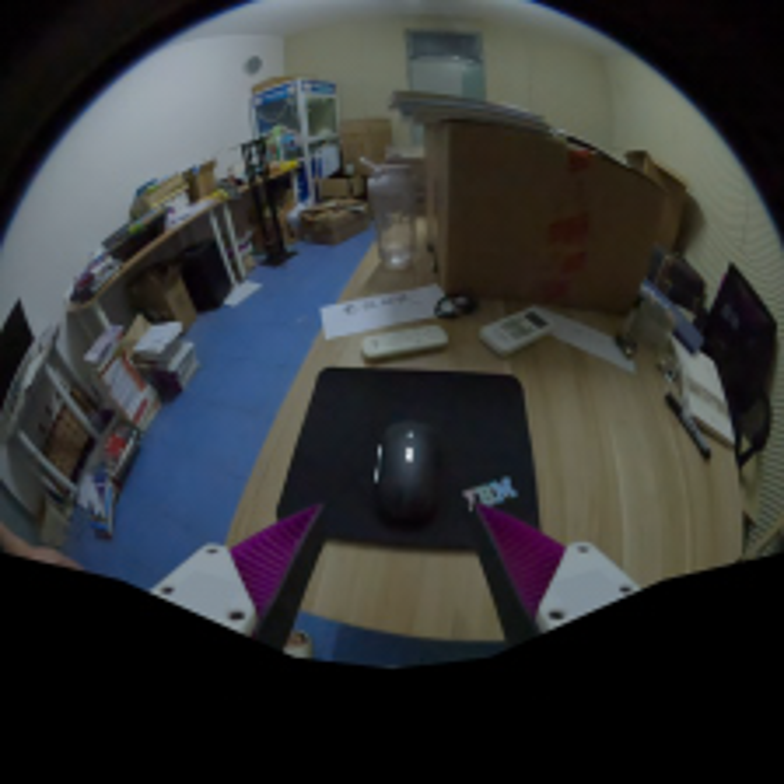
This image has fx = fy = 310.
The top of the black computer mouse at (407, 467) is 3.9 centimetres above the tabletop.
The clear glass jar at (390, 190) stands 20.0 centimetres high.
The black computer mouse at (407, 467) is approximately 5.8 centimetres in width.
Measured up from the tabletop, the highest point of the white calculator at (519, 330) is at 1.8 centimetres.
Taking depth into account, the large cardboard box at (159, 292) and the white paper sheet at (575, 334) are 217.7 centimetres apart.
